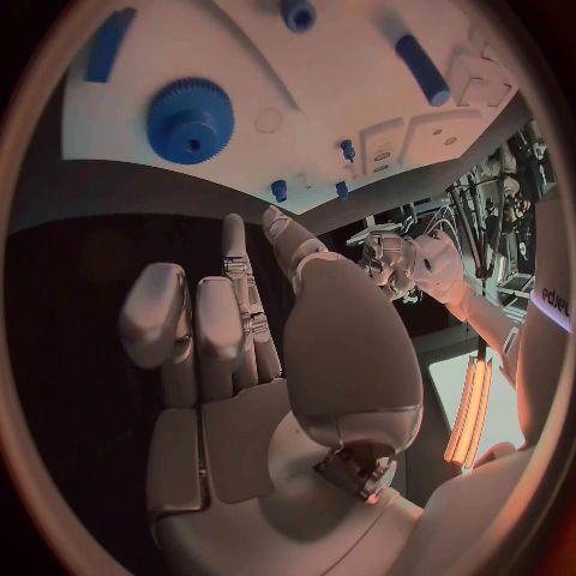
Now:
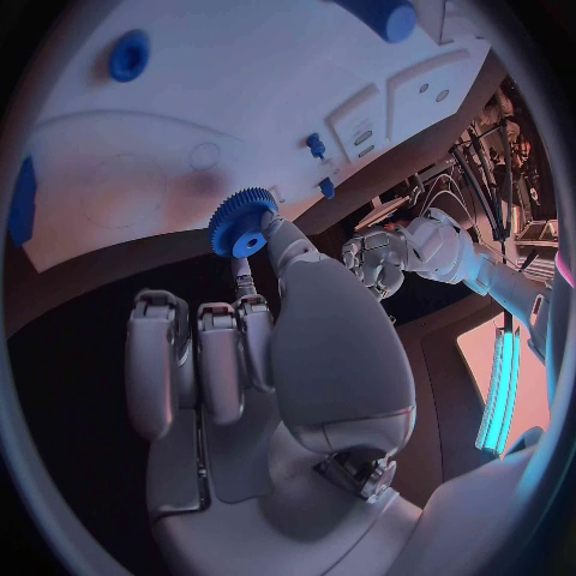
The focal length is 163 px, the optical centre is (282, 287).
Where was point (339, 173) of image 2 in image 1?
[355, 179]
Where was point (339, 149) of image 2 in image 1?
[361, 159]
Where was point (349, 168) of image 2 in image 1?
[364, 178]
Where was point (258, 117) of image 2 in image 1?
[320, 110]
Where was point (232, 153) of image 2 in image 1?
[289, 129]
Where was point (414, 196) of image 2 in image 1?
[407, 224]
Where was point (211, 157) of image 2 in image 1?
[274, 125]
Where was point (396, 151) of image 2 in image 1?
[402, 177]
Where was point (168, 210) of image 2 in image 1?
[216, 156]
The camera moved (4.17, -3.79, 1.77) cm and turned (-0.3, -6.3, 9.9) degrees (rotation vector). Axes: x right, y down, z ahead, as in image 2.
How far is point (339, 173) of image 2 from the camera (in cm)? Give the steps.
Match in image 1: (355, 179)
Lens distortion: too large to triangulate
Depth by eye ≈ 23.9 cm
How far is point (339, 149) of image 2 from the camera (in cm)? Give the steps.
Match in image 1: (361, 159)
Lens distortion: too large to triangulate
Depth by eye ≈ 17.1 cm
